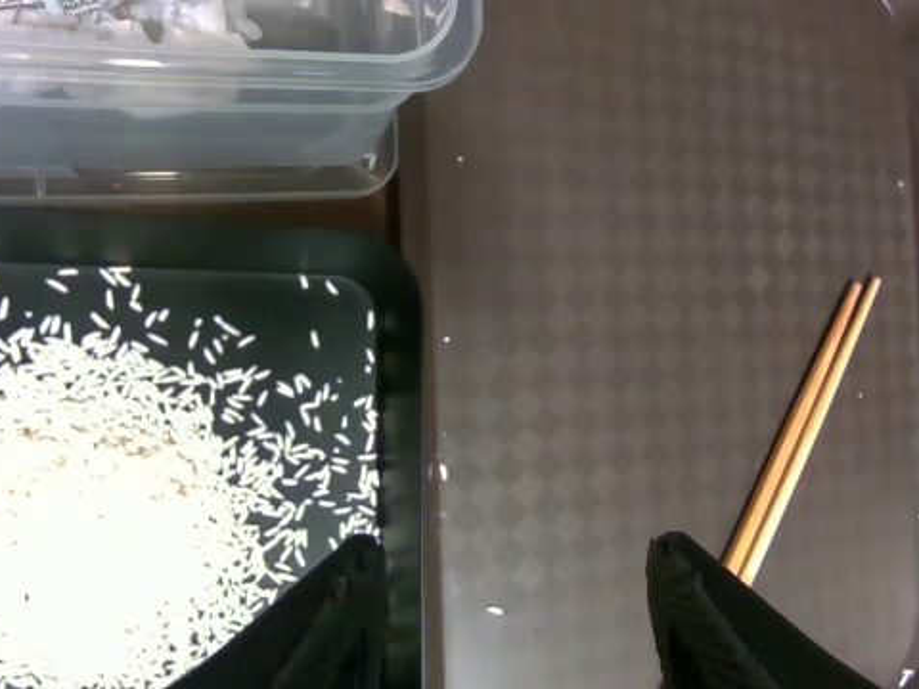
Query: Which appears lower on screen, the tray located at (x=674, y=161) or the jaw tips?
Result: the jaw tips
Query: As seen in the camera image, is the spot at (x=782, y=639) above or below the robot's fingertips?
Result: below
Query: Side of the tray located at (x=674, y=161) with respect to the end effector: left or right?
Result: right
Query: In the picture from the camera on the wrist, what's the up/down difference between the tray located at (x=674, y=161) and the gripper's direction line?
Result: up by 2.1 centimetres
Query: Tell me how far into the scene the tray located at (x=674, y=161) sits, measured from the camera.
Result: approx. 29.2 centimetres
